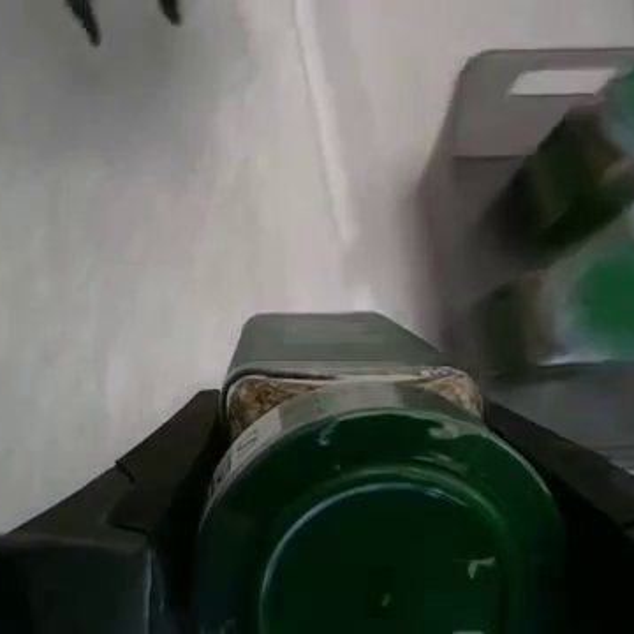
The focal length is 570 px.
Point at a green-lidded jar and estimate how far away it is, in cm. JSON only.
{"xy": [383, 525], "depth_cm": 6.6}
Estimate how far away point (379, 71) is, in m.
0.34
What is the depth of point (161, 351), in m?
0.29
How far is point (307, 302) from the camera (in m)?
0.30
